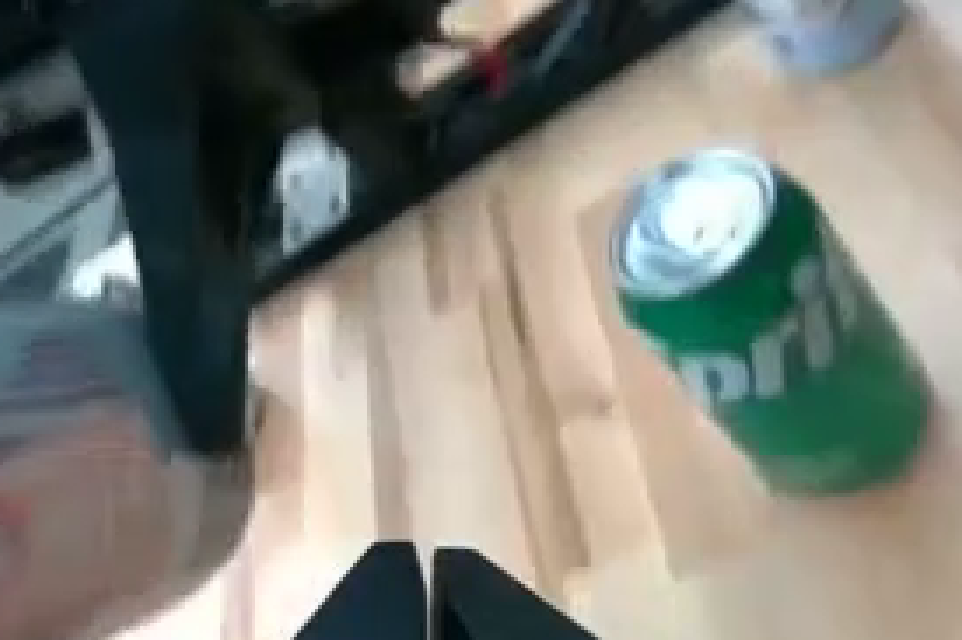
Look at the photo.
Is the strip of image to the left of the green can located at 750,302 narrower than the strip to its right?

no

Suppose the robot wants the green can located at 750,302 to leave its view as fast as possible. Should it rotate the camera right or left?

left

